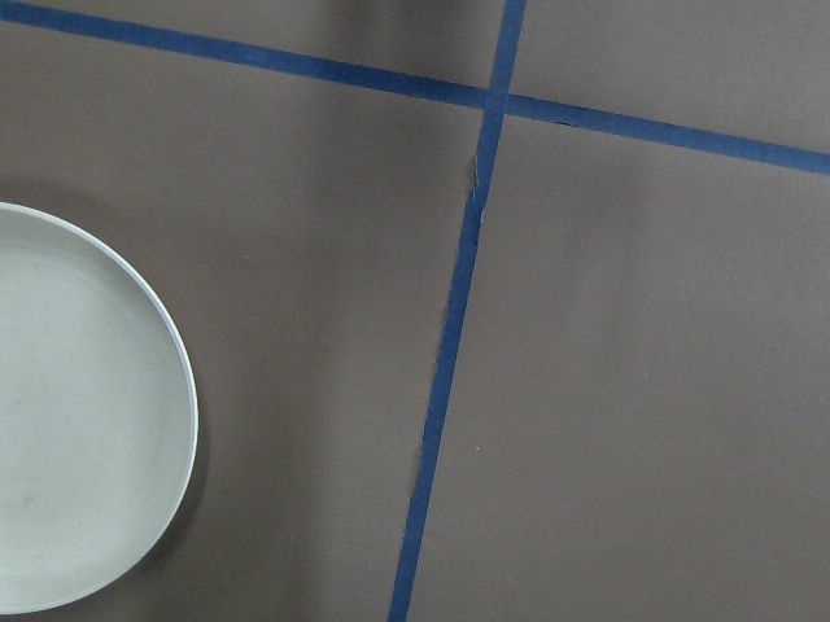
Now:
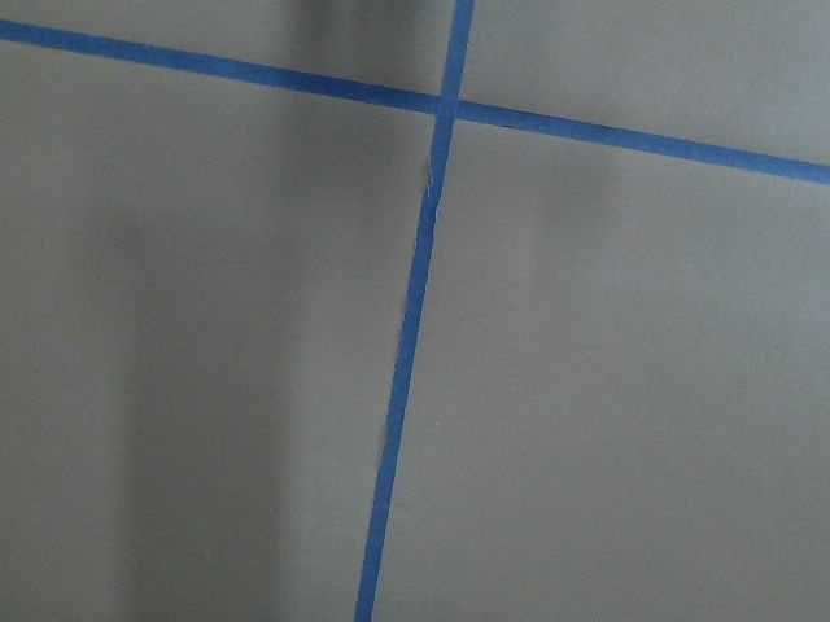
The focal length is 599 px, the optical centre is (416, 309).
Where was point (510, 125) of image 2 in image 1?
[565, 121]
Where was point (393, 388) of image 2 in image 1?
[430, 407]
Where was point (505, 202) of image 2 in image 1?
[557, 207]
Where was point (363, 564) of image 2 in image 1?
[393, 597]
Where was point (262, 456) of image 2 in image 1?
[286, 477]
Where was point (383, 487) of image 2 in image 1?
[416, 515]
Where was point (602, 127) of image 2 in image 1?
[667, 125]
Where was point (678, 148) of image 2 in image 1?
[751, 150]
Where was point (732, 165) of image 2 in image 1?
[810, 169]
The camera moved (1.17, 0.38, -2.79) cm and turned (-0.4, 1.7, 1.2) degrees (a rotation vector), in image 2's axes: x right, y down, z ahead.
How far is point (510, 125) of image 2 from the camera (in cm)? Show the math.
Match in image 1: (565, 121)
Lens distortion: small
Corrected for the turn = (565, 121) rotated by (0.4, -1.7, -1.2) degrees = (543, 115)
Shift in x = 543 - 510 = 33 px
Pixels from centre = 543 - 416 = 127 px
Depth = (focal length * move right - pixels from centre * move ahead) / shift = (599 * 1.17 - 127 * (-2.79)) / 33 = (700.83 - (-354.33)) / 33 = 1055.16 / 33 = 32.0 cm
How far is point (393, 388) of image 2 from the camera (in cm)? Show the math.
Match in image 1: (430, 407)
Lens distortion: small
Corrected for the turn = (430, 407) rotated by (0.4, -1.7, -1.2) degrees = (414, 403)
Shift in x = 414 - 393 = 21 px
Pixels from centre = 414 - 416 = -2 px
Depth = (focal length * move right - pixels from centre * move ahead) / shift = (599 * 1.17 - (-2) * (-2.79)) / 21 = (700.83 - 5.58) / 21 = 695.25 / 21 = 33.1 cm
